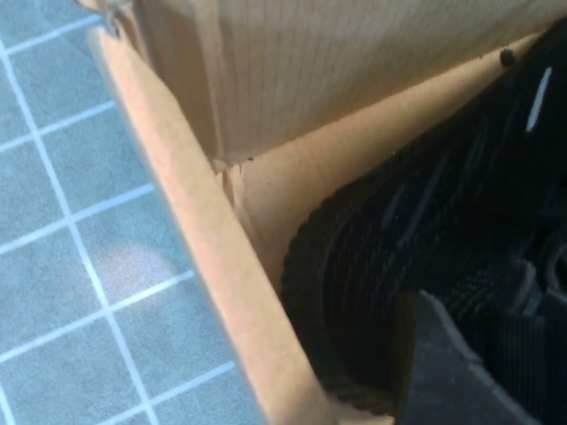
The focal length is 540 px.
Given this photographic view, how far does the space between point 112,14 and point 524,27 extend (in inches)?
7.30

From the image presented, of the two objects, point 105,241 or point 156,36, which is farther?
point 105,241

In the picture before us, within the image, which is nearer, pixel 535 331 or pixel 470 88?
pixel 535 331

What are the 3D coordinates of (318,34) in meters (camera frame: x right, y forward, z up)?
(0.010, 0.147, 0.052)

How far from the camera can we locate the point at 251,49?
138 millimetres

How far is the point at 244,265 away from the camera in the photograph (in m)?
0.103

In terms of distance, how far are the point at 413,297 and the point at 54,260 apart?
0.532ft

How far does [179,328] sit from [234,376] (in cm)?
2.9

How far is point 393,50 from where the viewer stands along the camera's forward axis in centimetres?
18.3

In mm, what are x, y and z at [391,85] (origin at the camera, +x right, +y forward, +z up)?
(45, 219, 56)

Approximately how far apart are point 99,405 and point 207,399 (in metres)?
0.041

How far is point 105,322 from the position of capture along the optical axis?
0.705 feet

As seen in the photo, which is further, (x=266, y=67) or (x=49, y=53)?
(x=49, y=53)

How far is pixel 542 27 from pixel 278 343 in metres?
0.208

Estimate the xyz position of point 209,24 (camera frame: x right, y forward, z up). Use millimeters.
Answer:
(-16, 119, 44)

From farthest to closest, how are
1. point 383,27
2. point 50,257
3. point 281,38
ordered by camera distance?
point 50,257, point 383,27, point 281,38

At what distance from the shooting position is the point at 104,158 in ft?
0.743

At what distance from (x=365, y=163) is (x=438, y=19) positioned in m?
0.069

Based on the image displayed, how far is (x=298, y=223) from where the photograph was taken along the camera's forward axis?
224 mm

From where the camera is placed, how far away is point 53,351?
0.696 feet

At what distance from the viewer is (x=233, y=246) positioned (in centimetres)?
10.3

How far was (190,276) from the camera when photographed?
0.220 meters

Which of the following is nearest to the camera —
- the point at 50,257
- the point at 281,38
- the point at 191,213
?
the point at 191,213
